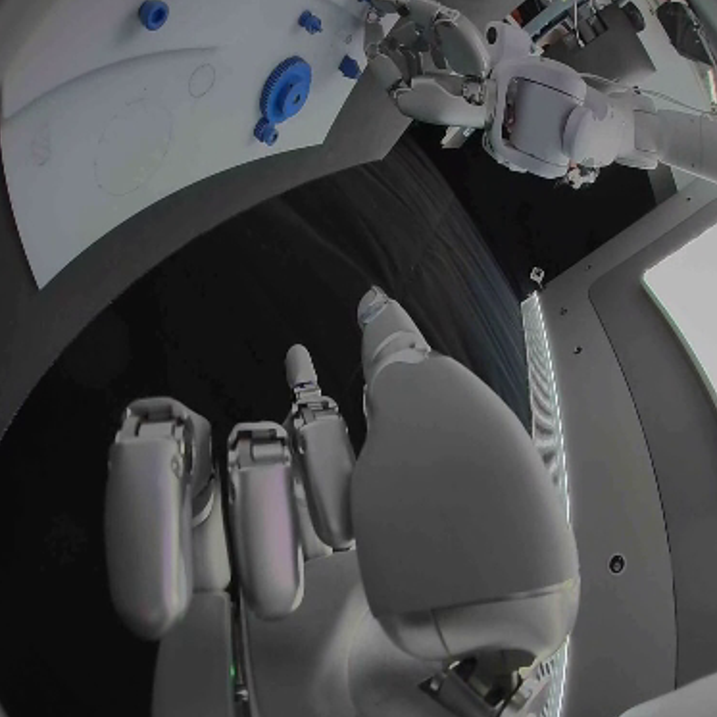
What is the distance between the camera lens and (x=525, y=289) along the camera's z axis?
2.814m

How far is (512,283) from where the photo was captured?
285.5 cm

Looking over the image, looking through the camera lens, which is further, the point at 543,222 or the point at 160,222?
the point at 543,222

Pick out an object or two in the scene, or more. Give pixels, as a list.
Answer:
- board [110, 131]

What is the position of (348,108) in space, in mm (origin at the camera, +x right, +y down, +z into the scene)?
(-18, -319, 348)

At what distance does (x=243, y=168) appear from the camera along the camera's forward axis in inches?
10.39

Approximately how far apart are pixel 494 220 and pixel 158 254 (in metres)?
3.191

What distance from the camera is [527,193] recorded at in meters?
2.312

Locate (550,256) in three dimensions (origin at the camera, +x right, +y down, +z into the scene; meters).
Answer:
(2.254, -1.040, 2.512)

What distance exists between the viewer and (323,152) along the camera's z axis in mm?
408

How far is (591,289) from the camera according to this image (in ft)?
6.214

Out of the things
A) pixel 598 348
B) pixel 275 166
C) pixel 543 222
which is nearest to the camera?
pixel 275 166

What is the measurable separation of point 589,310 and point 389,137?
2.330 meters

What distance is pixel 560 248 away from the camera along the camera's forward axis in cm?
241.5

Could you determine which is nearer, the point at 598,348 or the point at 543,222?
the point at 598,348

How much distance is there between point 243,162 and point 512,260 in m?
3.255

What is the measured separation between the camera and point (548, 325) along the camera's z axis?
216.7 centimetres

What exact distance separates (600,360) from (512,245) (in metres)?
1.643
